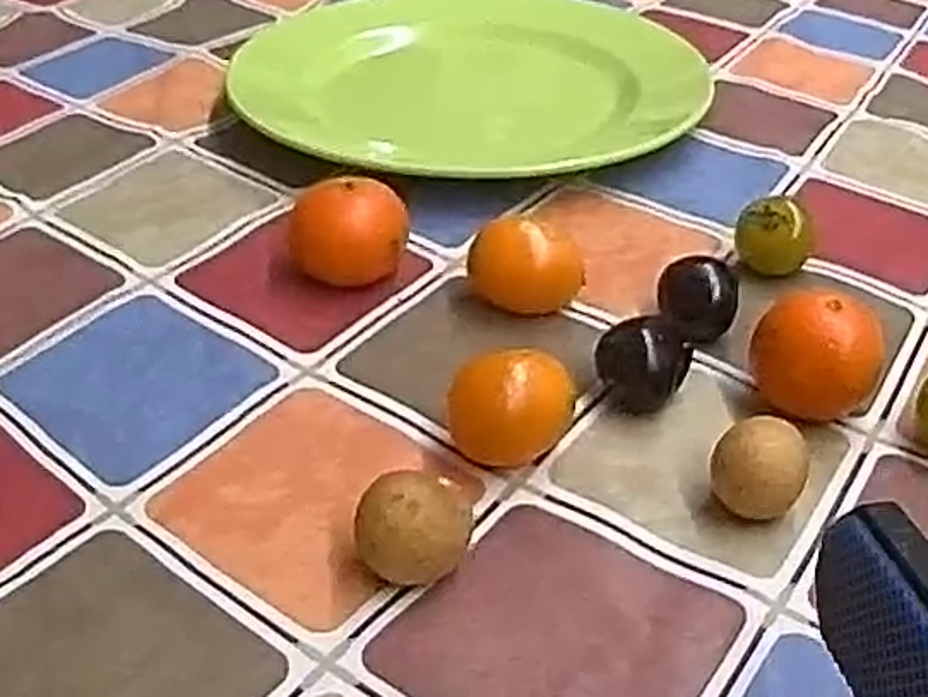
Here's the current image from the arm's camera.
Input: In this wrist-camera image, is the green plate @ (476, 86) farther from the camera than the round brown fruit @ (410, 518) or closer to it?
Output: farther
Input: Is the 4.3cm finger gap too small to fit the round brown fruit @ (410, 518)? Write 1 for yes and 0 for no.
Output: 0
Input: Which direction on screen, down or up, brings the green plate @ (476, 86) to the round brown fruit @ (410, 518)?
Output: down
